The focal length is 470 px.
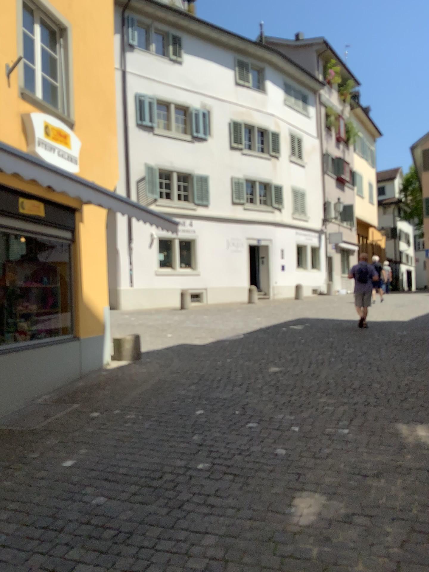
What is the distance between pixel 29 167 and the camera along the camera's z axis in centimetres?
342

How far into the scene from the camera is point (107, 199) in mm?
4484

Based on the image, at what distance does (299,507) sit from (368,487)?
555 mm

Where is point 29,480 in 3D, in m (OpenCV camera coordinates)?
(-1.43, 1.50, 3.60)

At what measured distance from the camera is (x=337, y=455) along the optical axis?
3.75 metres

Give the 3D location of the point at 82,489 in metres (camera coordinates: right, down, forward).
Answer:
(-0.96, 1.49, 3.40)

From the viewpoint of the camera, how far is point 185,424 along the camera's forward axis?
4668mm

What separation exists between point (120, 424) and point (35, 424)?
96 centimetres

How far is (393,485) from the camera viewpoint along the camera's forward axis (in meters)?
3.22

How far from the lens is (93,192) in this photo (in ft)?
14.2

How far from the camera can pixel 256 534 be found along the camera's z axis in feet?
8.94

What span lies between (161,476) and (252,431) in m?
1.13

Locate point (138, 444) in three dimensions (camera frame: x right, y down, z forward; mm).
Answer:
(-691, 1442, 4223)

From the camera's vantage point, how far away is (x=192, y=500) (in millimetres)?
3150

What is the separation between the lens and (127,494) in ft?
10.8
